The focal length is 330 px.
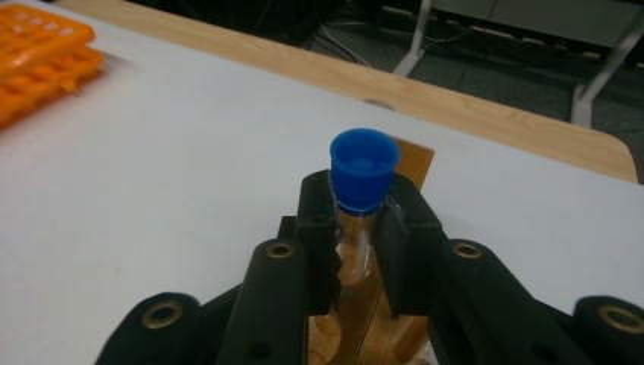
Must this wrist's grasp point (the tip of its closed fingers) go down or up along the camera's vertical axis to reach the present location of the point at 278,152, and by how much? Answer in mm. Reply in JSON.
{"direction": "up", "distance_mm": 34}

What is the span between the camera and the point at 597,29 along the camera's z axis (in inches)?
48.34

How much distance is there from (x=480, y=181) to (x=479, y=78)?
147.6cm

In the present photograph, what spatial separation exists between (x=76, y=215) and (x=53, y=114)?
13.6 cm

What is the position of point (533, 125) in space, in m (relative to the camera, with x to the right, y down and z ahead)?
(0.225, -0.061, 0.345)

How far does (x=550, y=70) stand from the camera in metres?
1.578

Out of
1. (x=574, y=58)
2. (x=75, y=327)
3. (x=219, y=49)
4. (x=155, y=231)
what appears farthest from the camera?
(x=574, y=58)

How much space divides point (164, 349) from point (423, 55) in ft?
5.870

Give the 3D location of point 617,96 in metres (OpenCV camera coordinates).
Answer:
(1.315, -0.383, 1.450)

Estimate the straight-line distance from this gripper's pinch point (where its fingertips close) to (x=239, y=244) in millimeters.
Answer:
132

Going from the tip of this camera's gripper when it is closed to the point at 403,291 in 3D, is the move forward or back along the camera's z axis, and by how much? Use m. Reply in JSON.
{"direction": "back", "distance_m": 0.034}

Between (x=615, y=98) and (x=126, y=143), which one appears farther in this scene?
(x=615, y=98)

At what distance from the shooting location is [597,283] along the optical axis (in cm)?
21.1

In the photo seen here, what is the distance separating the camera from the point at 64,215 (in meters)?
0.234

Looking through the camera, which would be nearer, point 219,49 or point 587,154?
point 587,154

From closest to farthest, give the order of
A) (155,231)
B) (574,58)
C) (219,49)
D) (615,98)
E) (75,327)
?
1. (75,327)
2. (155,231)
3. (219,49)
4. (615,98)
5. (574,58)

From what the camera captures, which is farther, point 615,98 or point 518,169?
point 615,98

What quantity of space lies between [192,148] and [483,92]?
4.872ft

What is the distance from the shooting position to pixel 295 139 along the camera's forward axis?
293 millimetres

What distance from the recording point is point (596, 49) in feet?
5.217

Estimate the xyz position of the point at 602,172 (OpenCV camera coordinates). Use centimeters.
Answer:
(26.1, -1.0, 30.3)

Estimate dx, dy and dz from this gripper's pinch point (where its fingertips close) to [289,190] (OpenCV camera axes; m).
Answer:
(-0.033, -0.002, 0.142)

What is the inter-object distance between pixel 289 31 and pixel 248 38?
119.8cm

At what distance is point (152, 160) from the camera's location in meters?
0.271

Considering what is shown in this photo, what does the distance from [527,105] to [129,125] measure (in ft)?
5.103

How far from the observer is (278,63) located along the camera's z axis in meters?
0.414

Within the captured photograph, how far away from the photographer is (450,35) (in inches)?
67.94
